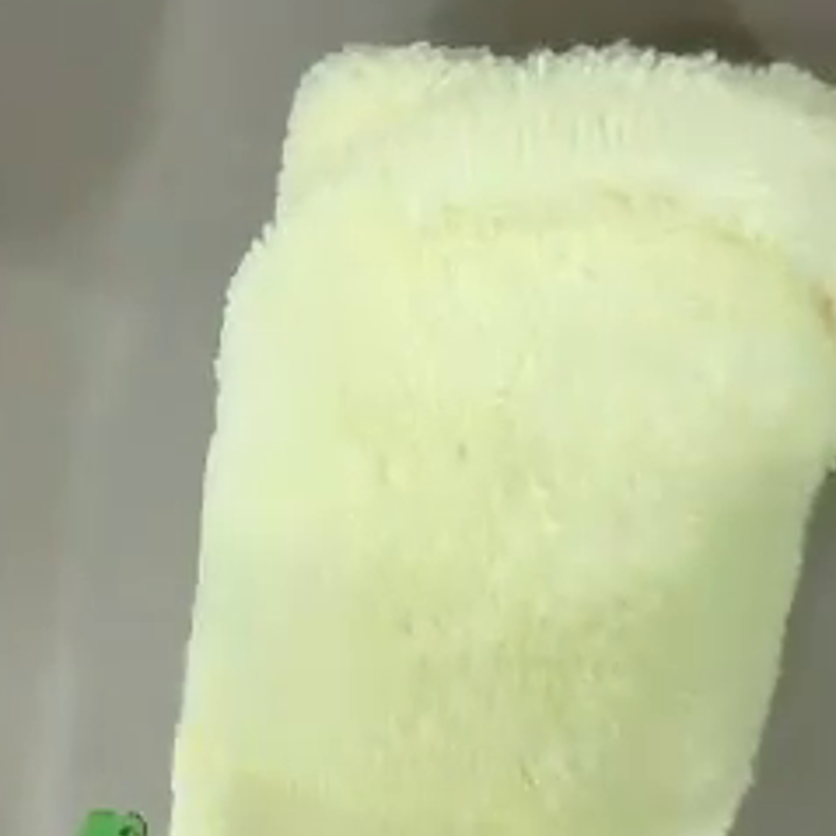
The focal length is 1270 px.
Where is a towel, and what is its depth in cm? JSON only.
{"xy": [571, 306], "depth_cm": 11.8}
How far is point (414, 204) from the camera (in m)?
0.120
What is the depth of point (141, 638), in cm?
21.1
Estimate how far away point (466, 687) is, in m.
0.129
